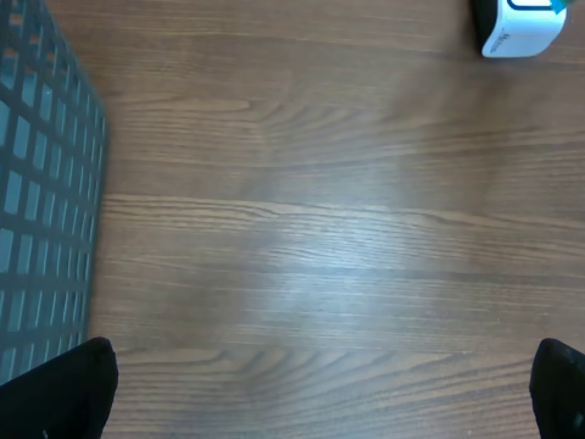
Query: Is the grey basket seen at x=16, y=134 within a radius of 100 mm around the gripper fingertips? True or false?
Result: false
